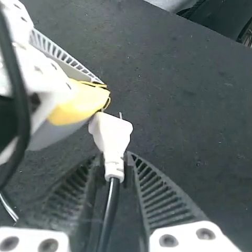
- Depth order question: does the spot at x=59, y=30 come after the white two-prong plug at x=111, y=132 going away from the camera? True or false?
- true
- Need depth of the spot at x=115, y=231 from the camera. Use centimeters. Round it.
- Close to 21 cm.
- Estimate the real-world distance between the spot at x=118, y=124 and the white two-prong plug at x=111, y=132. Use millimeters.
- Roughly 7 mm in a straight line.
